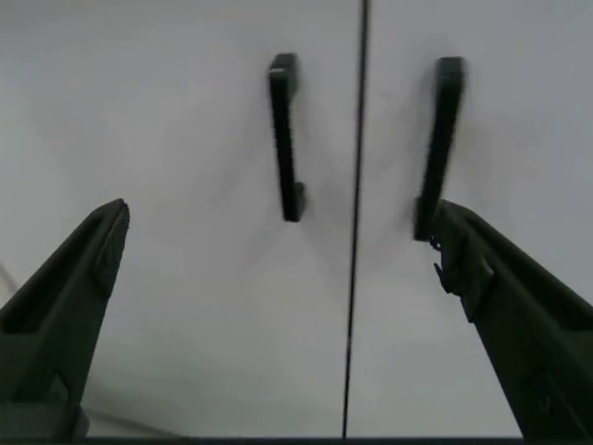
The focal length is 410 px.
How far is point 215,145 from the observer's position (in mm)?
265

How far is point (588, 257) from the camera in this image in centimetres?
26.6

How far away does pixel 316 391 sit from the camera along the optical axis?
45.0 cm

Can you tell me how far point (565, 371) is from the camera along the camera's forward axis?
7.3 cm

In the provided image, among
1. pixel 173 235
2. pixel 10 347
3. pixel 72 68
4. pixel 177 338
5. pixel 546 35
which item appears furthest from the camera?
pixel 177 338

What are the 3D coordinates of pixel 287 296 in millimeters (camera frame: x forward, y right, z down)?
(352, -9, 64)

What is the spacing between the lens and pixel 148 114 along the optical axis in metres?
0.260

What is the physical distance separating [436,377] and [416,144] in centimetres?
24.2

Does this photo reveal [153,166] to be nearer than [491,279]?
No

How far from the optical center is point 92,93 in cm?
25.8

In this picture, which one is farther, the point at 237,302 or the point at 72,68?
the point at 237,302

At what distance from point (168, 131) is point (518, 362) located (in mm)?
239

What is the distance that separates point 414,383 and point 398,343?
0.064 m

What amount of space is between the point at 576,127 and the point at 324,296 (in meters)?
0.204

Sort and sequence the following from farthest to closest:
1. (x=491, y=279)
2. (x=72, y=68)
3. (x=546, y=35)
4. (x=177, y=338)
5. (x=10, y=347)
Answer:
(x=177, y=338) → (x=72, y=68) → (x=546, y=35) → (x=491, y=279) → (x=10, y=347)

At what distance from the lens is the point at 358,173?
0.852 ft

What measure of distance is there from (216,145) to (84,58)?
0.099m

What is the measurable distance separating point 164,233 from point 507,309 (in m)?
0.289

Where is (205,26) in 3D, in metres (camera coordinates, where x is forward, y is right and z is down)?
(0.216, -0.050, -0.107)

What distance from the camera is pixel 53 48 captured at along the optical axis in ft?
0.794

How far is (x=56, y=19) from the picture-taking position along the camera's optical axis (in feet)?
0.750

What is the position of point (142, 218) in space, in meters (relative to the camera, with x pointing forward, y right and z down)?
(0.328, -0.129, -0.004)

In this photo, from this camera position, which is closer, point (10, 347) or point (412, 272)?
point (10, 347)
